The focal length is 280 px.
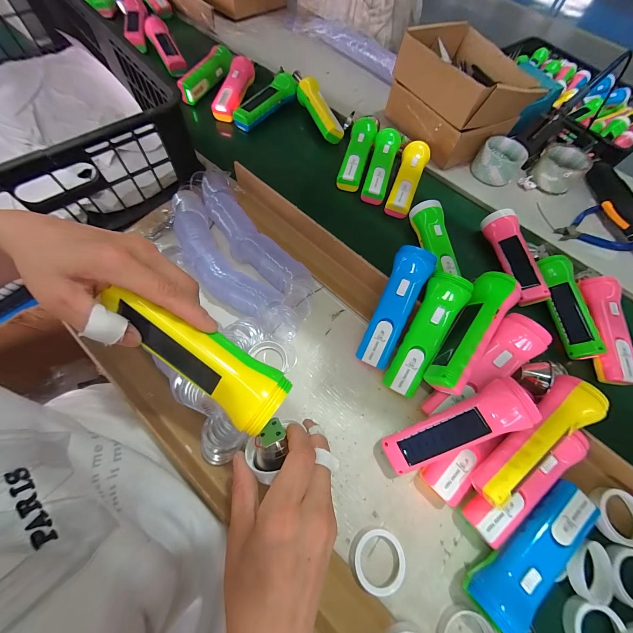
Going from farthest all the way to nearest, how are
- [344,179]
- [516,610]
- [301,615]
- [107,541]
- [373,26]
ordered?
[373,26]
[344,179]
[516,610]
[107,541]
[301,615]

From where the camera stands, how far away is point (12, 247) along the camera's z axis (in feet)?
0.61

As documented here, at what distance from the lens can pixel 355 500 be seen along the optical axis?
0.32m

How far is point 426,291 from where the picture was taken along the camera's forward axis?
13.89 inches

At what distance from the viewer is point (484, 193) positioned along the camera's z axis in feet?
1.85

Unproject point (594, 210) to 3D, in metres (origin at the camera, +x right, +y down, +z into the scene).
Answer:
(0.554, -0.213, 0.555)

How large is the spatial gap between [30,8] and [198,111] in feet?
1.31

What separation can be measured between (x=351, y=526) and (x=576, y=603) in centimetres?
23.9

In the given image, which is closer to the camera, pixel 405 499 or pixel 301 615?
pixel 301 615

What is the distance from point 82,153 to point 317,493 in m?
0.47

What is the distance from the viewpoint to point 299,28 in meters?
0.78

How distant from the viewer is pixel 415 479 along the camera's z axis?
0.33m

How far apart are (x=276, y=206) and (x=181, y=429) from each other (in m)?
0.35

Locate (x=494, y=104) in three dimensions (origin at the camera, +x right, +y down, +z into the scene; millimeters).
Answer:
(309, -367, 481)

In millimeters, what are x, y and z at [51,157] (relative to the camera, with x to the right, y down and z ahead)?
(-315, -189, 330)

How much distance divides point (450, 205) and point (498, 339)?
34.3 cm

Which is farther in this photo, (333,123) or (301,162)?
(301,162)

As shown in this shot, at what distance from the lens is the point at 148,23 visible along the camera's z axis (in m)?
0.66

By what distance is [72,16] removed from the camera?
54.2 cm

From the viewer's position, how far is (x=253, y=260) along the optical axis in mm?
426

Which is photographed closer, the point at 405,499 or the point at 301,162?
the point at 405,499

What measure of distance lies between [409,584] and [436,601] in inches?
1.16

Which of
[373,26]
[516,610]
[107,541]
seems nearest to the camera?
[107,541]
